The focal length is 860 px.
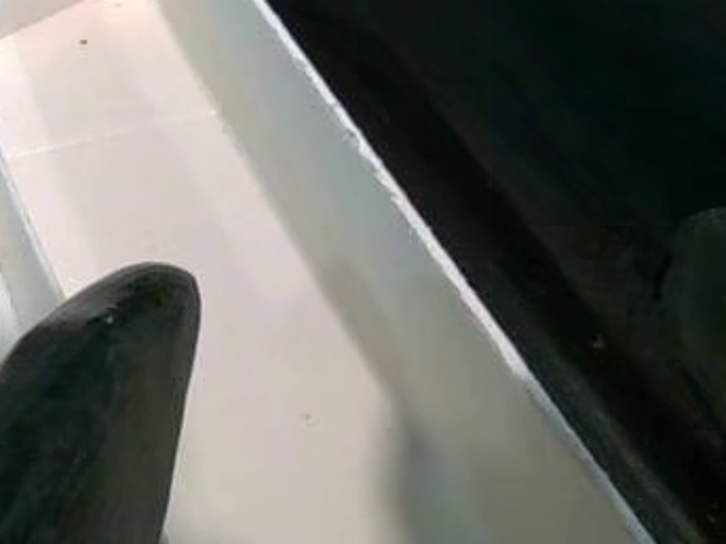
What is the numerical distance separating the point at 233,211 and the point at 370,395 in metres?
0.063

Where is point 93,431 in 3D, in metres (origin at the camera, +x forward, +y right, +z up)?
(0.071, -0.022, -0.013)

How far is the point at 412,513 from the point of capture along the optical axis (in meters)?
0.185

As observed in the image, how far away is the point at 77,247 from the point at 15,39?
0.080 meters

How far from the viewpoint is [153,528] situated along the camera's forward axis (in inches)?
3.37

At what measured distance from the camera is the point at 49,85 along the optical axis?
0.793 ft

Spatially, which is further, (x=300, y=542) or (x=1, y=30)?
(x=1, y=30)

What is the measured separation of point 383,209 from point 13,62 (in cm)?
12.8

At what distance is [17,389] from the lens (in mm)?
71

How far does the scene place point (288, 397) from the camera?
0.651 ft

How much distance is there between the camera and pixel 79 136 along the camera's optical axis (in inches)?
9.22

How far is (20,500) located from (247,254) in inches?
6.35

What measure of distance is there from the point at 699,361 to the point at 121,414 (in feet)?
0.213

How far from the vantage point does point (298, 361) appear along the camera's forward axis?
205 millimetres

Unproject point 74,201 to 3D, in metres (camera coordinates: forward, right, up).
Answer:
(0.221, -0.074, 0.018)

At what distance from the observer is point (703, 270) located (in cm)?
9.7

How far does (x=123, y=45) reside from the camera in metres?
0.258

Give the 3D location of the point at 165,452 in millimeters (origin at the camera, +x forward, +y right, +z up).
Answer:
(87, -19, -18)

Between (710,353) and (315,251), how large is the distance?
0.438 feet
